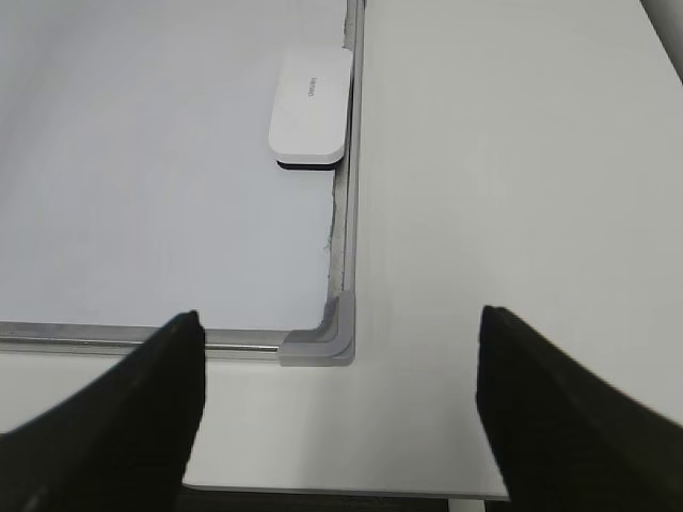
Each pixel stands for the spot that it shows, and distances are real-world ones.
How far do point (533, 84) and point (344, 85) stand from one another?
0.588 feet

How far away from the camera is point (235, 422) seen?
0.326m

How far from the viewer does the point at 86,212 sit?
0.416 metres

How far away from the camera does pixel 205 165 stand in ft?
1.450

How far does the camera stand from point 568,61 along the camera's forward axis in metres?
0.513

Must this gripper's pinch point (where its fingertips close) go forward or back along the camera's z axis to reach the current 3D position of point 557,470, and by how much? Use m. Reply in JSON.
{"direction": "back", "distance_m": 0.039}

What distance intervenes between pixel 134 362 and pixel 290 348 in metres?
0.251

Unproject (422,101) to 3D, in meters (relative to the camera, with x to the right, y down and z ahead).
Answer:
(0.072, -0.125, 0.486)

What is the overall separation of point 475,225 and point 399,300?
0.293 ft

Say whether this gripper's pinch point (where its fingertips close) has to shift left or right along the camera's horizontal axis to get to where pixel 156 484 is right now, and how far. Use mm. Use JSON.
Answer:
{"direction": "left", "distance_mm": 32}

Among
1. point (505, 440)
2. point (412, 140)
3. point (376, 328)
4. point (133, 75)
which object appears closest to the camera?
point (505, 440)

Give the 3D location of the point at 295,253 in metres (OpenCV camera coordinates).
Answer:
(-0.036, 0.012, 0.389)

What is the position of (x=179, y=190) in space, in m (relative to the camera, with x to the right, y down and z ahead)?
(-0.134, -0.038, 0.427)

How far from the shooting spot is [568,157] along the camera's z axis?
0.442m

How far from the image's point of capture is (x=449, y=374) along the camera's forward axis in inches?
13.37

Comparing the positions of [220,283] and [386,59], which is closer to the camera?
[220,283]

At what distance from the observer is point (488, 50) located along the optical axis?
52.6cm

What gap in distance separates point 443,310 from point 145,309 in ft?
0.680

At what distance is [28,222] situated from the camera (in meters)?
0.412

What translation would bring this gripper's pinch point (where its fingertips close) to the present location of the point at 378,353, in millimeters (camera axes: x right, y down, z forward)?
(24, 52, 228)

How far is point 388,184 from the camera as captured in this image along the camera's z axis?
16.98 inches

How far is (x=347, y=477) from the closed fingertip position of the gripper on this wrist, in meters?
0.219

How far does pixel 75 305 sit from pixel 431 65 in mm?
378

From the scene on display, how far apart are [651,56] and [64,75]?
0.572 metres

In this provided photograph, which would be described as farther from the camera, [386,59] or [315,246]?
[386,59]

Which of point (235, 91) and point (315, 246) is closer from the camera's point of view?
point (315, 246)

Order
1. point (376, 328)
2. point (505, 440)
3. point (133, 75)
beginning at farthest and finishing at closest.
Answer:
point (133, 75), point (376, 328), point (505, 440)
